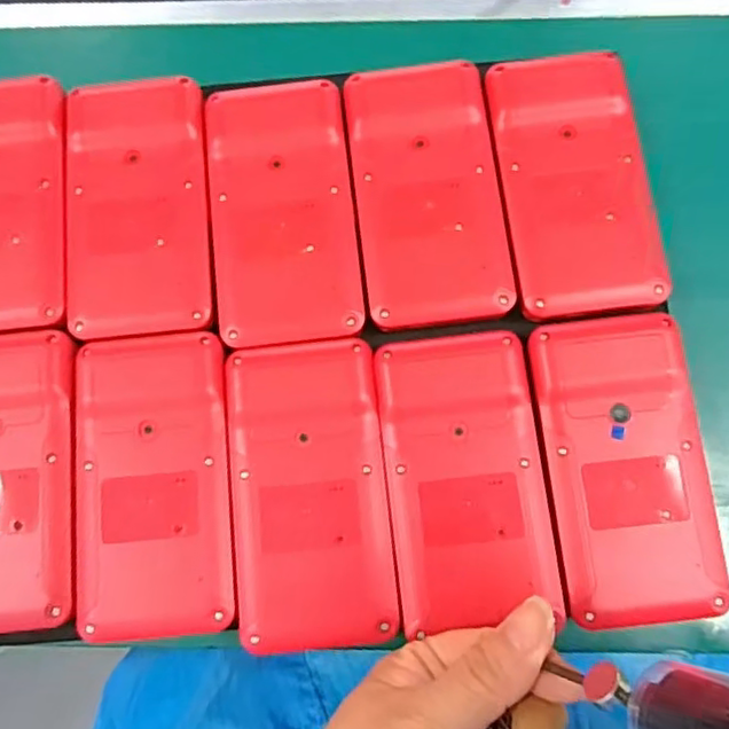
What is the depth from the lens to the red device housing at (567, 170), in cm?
29.9
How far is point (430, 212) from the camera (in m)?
0.296
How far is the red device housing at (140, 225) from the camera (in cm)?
30.7
